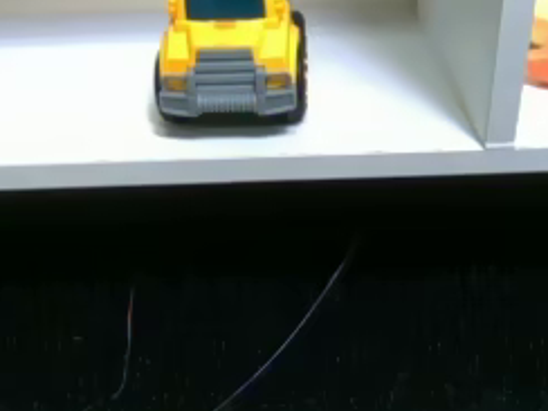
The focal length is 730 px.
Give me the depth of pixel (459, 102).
about 33.3 centimetres
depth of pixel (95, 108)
about 34.1 centimetres
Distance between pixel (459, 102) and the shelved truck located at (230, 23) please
about 11.2 centimetres
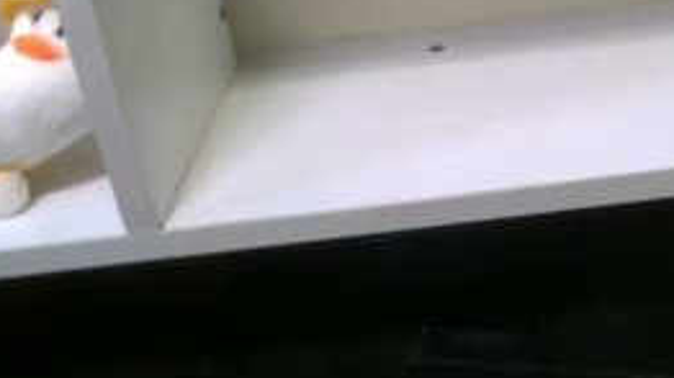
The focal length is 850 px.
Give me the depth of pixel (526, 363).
about 35.3 centimetres
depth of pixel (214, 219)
about 32.1 centimetres
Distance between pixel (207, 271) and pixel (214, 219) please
about 15.6 centimetres
